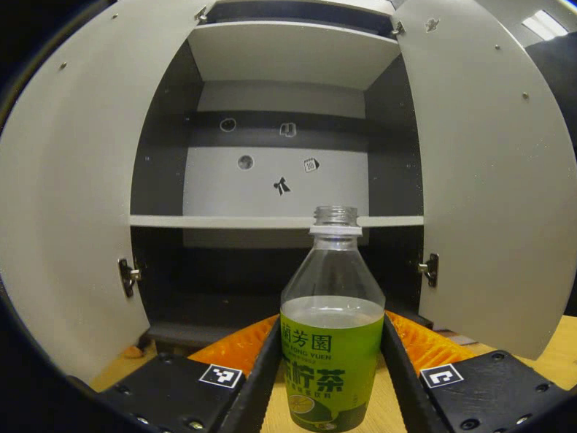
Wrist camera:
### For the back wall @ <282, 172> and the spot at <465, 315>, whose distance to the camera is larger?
The farther one is the back wall @ <282, 172>.

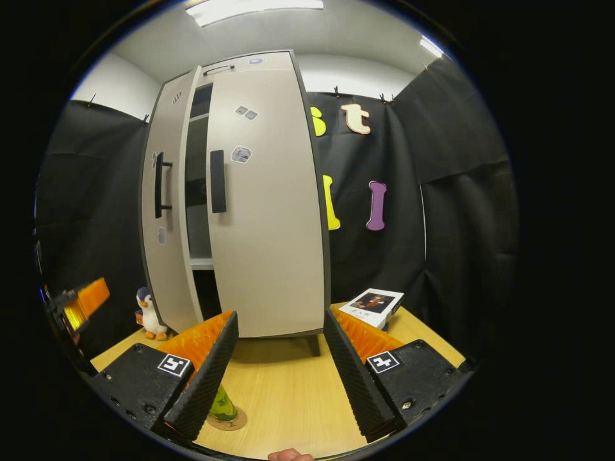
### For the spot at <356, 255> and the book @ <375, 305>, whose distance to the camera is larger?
The farther one is the spot at <356, 255>.

